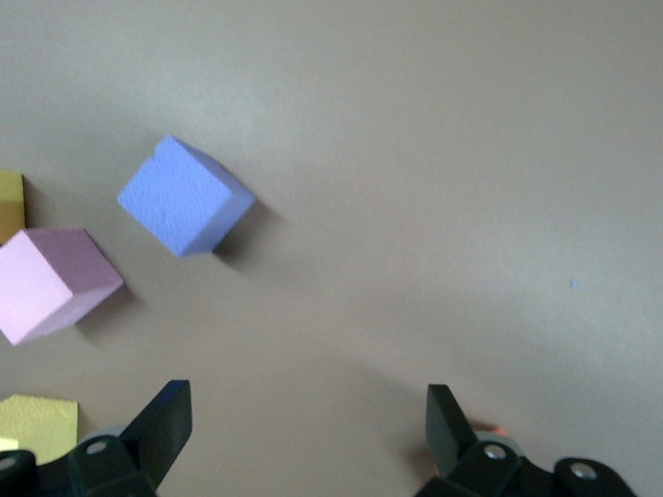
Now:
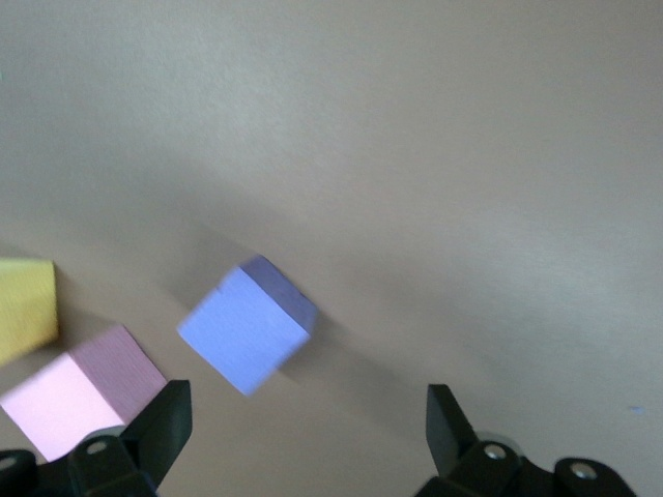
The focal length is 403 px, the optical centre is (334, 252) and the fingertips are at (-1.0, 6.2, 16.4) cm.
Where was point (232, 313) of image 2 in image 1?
[164, 177]
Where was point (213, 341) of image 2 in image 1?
[148, 205]
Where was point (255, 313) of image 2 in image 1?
[183, 174]
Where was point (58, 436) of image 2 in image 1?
[16, 313]
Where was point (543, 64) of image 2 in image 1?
out of view
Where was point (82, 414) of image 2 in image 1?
[38, 291]
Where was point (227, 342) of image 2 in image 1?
[160, 205]
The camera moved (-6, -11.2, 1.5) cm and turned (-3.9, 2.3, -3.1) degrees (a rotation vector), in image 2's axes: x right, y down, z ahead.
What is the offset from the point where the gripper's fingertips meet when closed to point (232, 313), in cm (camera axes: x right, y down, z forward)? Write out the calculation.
In image 1: (164, 177)
Lens distortion: small
Without the rotation = (164, 177) rotated by (3.9, -2.3, 3.1) degrees = (147, 137)
Parallax in y = 137 - 313 = -176 px
Pixels from centre = 137 - 252 = -115 px
Depth = (focal length * move down - pixels from centre * move ahead) / parallax = (403 * (-11.2) - (-115) * 1.5) / (-176) = (-4513.6 - (-172.5)) / (-176) = -4341.1 / (-176) = 24.7 cm
Right of the camera = (x - centre x) * depth / focal length = (232 - 334) * 24.7 / 403 = -6.3 cm
Down from the camera = (y - centre y) * depth / focal length = (313 - 252) * 24.7 / 403 = 3.7 cm
From the fingertips = (right, down, depth) - fingertips = (-6.3, 3.7, 24.7) - (-1.0, 6.2, 16.4) = (-5.3, -2.5, 8.3) cm
Between the fingers? no
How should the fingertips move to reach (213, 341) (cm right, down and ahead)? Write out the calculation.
In image 1: (148, 205)
Lens distortion: small
Without the rotation = (148, 205) rotated by (3.9, -2.3, 3.1) degrees = (129, 165)
Parallax in y = 165 - 341 = -176 px
Pixels from centre = 165 - 252 = -87 px
Depth = (focal length * move down - pixels from centre * move ahead) / parallax = (403 * (-11.2) - (-87) * 1.5) / (-176) = (-4513.6 - (-130.5)) / (-176) = -4383.1 / (-176) = 24.9 cm
Right of the camera = (x - centre x) * depth / focal length = (213 - 334) * 24.9 / 403 = -7.5 cm
Down from the camera = (y - centre y) * depth / focal length = (341 - 252) * 24.9 / 403 = 5.5 cm
From the fingertips = (right, down, depth) - fingertips = (-7.5, 5.5, 24.9) - (-1.0, 6.2, 16.4) = (-6.5, -0.7, 8.5) cm
Between the fingers? no
